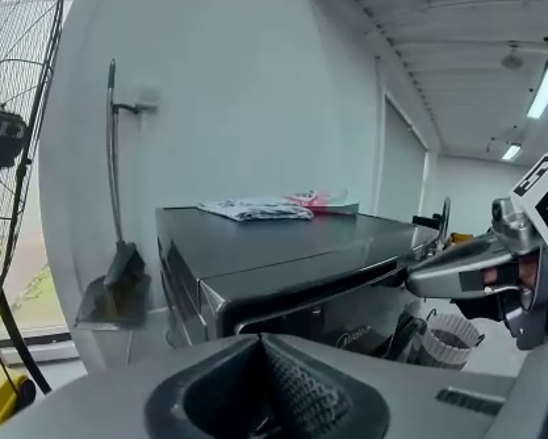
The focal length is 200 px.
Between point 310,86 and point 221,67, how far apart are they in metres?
0.646

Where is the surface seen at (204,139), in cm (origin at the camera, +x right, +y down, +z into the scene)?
(-29.9, -35.3, 80.8)

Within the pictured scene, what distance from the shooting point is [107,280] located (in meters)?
0.420

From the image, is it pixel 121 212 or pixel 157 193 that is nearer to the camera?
pixel 121 212

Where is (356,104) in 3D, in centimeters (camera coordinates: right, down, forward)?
(74.4, -102.7, 159.7)

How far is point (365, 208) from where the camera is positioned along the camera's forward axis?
6.431ft

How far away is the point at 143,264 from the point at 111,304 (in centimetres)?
23.6

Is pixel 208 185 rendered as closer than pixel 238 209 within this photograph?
No

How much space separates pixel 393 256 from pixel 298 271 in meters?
0.121

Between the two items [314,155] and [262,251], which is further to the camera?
[314,155]

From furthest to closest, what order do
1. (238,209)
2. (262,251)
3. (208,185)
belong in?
(208,185), (238,209), (262,251)

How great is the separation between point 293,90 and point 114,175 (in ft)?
3.480

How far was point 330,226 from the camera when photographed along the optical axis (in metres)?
0.373

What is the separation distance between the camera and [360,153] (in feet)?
5.663

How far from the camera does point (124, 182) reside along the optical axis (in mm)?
622

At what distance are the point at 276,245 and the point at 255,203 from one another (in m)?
0.244

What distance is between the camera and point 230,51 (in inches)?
31.53

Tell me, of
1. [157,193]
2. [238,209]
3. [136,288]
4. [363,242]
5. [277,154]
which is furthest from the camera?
[277,154]

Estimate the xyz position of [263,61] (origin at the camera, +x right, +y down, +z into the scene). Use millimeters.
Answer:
(-42, -862, 926)

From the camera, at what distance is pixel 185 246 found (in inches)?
7.62

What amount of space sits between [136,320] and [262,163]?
2.921 ft

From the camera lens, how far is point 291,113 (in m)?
1.108

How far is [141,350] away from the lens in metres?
0.477
